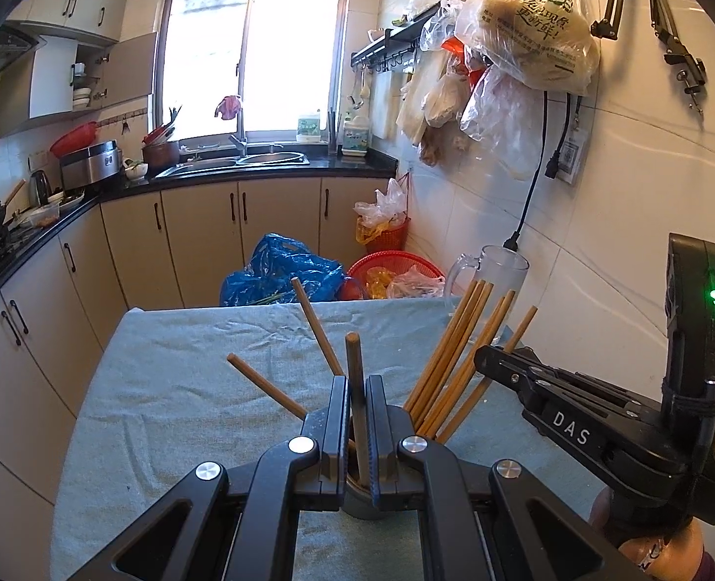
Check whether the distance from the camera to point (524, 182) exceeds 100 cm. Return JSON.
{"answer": false}
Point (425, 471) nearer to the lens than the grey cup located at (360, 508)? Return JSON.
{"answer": true}
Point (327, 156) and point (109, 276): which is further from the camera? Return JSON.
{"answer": "point (327, 156)"}
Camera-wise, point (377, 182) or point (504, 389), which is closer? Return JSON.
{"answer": "point (504, 389)"}
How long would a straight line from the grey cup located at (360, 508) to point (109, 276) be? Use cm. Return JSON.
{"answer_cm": 155.8}
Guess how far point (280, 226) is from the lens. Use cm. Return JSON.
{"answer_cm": 133.1}
